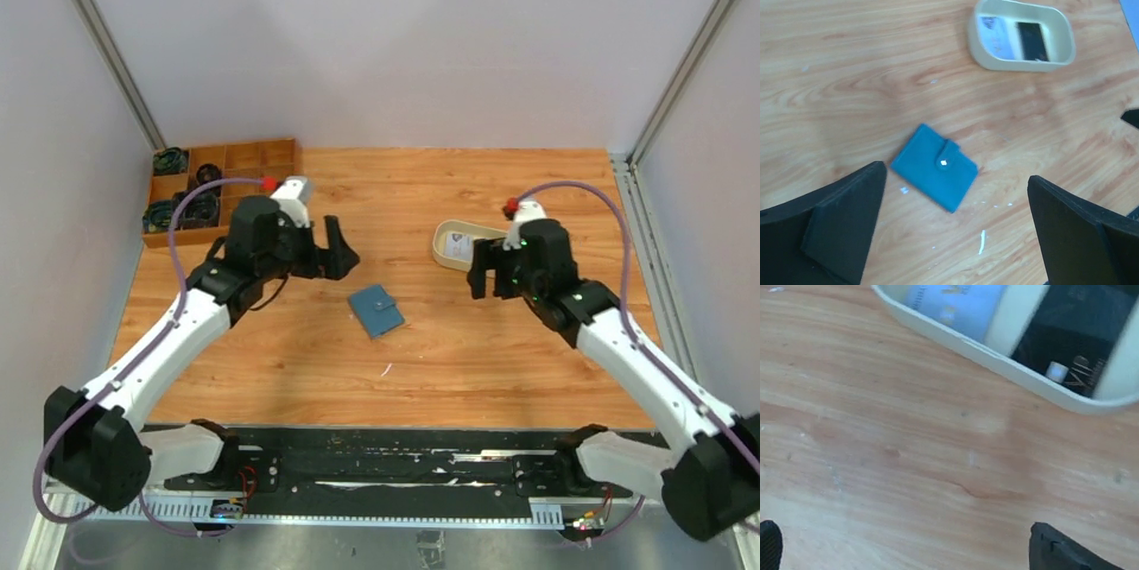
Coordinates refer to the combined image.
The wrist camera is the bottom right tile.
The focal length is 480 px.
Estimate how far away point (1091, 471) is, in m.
0.296
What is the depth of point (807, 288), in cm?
33.1
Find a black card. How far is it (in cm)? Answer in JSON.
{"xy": [1077, 318], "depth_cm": 29.5}
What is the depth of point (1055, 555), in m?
0.120
